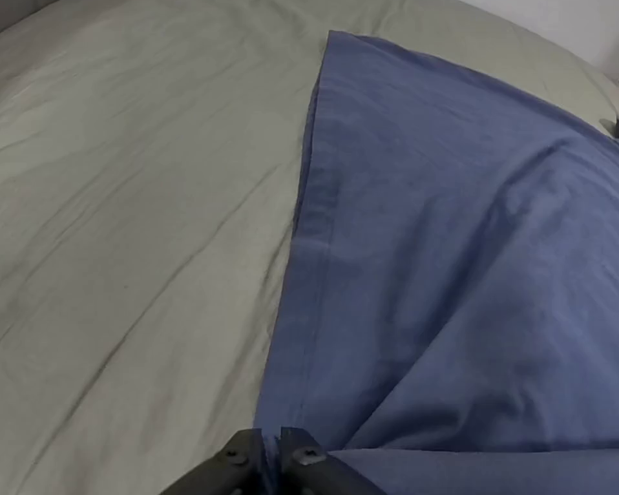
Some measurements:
Question: the depth at the spot at (91,466)? I need it in millimeters. No need to be exact. Number only.
Answer: 102

Question: Tell me the distance from the viewpoint to the spot at (513,203). I need it in millimeters. No need to be exact. Number only.
Answer: 243

Question: Say the depth of the spot at (230,70). I need it in millimeters. No need to be exact. Number only.
Answer: 300

Question: how far away is the spot at (550,280) from the camera in this shot
I need it in millimeters. No need to be exact. Number only.
Answer: 201

Question: How far is the spot at (50,11) away from the spot at (513,203)? I need it in millimeters. No need to be exact. Number only.
Answer: 701

Question: Who's farther from the camera here, the spot at (376,122) or the spot at (207,47)?
Answer: spot at (207,47)

